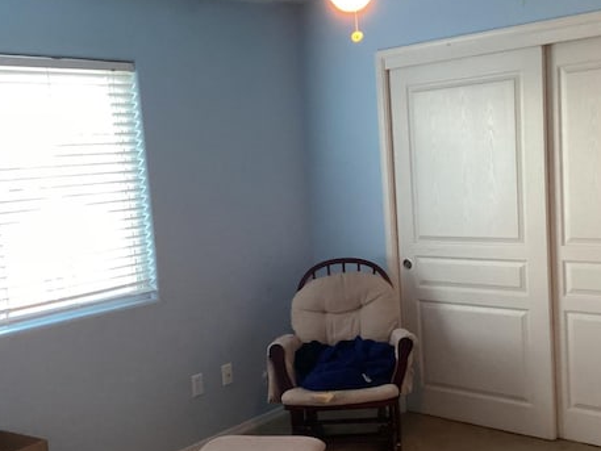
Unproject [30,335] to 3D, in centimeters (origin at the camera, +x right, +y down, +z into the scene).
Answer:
(-112, 46, 313)

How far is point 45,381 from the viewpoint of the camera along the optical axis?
3171 mm

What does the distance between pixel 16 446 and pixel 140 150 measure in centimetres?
143

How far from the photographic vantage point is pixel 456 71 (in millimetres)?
3684

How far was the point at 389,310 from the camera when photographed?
3.74 metres

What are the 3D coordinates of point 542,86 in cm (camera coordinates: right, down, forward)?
(112, -64, 337)

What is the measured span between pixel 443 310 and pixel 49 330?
197 centimetres

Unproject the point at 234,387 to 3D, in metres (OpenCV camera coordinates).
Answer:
(-0.36, 0.88, 4.01)

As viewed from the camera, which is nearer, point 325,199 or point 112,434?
point 112,434

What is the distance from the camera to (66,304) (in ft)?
10.9

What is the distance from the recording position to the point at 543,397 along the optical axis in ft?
11.6

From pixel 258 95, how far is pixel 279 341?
4.58ft

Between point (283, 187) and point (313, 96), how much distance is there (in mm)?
563

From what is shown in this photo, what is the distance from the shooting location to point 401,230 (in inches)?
158

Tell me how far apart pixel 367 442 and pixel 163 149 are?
5.82ft

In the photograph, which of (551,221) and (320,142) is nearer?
(551,221)

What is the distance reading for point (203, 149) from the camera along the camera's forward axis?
384 centimetres

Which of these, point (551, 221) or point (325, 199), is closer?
point (551, 221)

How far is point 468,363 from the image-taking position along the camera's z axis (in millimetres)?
3825

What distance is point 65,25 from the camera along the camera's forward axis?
3274mm

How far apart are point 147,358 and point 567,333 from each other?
79.7 inches
